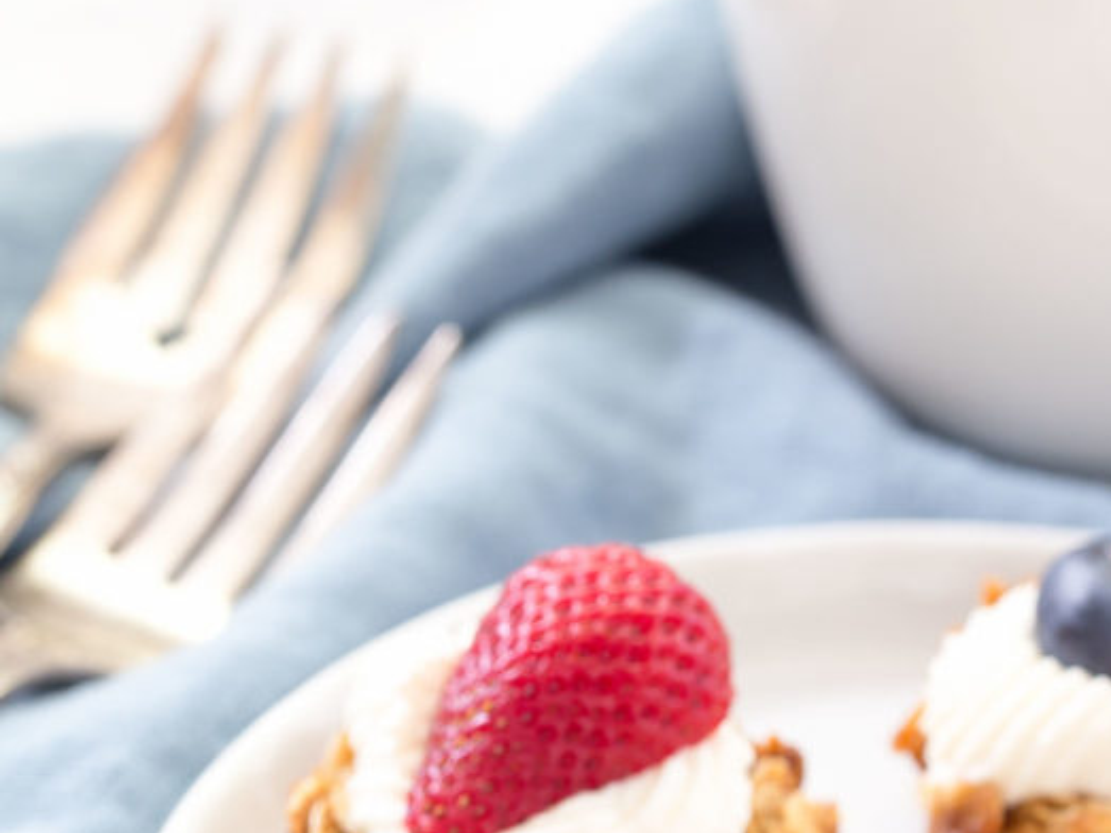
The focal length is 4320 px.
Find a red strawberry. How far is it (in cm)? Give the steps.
Location: (568, 691)
Edges: (411, 819), (697, 589)
Apparent size = √((697 - 411)² + (819 - 589)²) = 367 px
Physical size ≈ 3.3 cm
Depth = focal length × physical size / apparent size = 4320 × 3.3 / 367 = 38.8 cm
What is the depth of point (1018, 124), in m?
0.44
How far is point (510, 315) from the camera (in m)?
0.50
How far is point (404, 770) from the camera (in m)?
0.39
